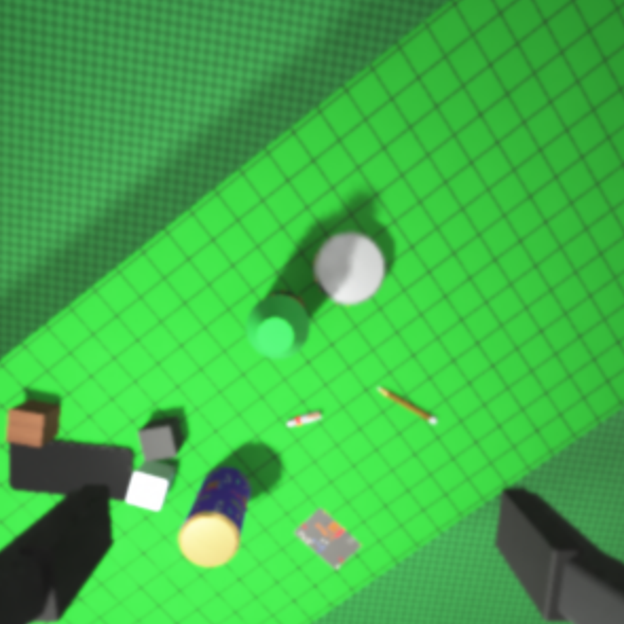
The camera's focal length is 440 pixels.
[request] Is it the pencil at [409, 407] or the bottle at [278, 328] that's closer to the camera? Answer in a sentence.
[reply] When the pencil at [409, 407] and the bottle at [278, 328] are compared by distance to the camera, the closer is the bottle.
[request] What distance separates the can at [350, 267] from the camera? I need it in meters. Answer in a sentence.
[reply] The can at [350, 267] is at a depth of 0.525 m.
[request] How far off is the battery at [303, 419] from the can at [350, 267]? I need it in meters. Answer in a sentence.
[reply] The distance from the can at [350, 267] to the battery at [303, 419] is 0.204 m.
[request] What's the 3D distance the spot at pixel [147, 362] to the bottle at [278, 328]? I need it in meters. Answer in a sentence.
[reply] The distance from the spot at pixel [147, 362] to the bottle at [278, 328] is 0.266 m.
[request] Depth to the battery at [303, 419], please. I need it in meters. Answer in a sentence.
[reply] In this image, the depth of the battery at [303, 419] is roughly 0.562 m.
